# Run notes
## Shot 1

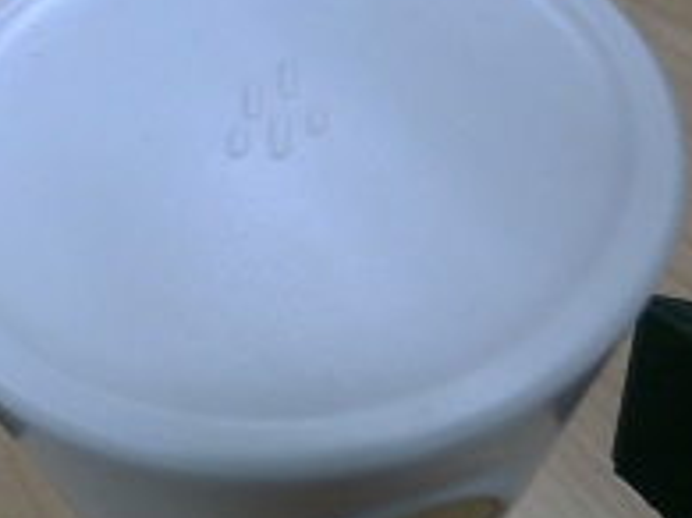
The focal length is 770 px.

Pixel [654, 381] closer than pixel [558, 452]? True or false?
True.
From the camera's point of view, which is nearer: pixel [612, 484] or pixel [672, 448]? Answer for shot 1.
Pixel [672, 448].
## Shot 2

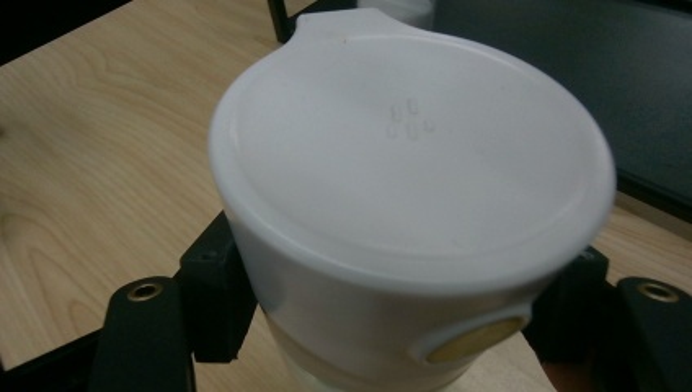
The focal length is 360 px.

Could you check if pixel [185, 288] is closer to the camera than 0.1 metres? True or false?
True.
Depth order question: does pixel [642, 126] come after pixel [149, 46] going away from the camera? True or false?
False.
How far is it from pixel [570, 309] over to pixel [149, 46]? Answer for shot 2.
0.365 metres.
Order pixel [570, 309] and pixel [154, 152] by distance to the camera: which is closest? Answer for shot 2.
Pixel [570, 309].
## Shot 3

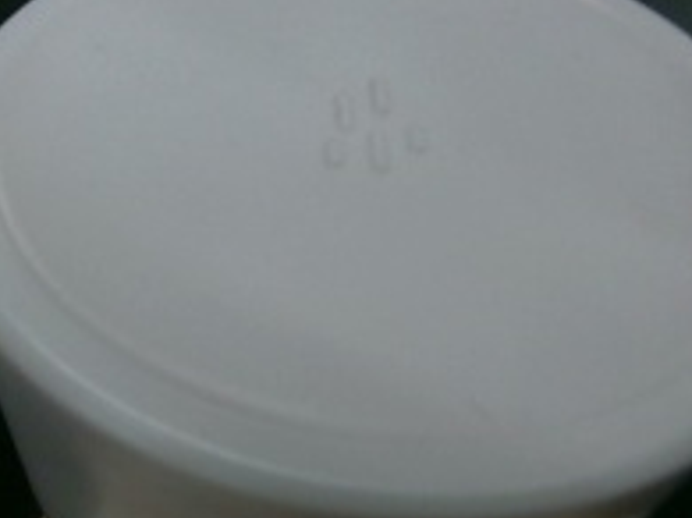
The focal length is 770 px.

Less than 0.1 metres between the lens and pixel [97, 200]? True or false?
True.
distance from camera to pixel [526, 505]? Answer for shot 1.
0.173 metres.
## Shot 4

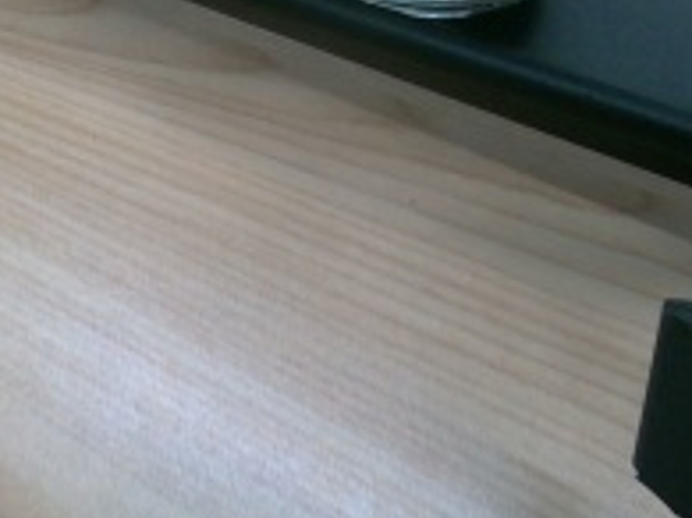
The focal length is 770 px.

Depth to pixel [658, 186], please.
0.158 metres.
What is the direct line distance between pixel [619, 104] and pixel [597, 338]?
0.041 metres.
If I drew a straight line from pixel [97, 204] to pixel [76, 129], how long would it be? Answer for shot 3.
0.009 metres.
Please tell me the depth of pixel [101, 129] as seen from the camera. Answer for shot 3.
0.065 metres.
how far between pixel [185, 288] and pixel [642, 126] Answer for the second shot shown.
0.260 metres.
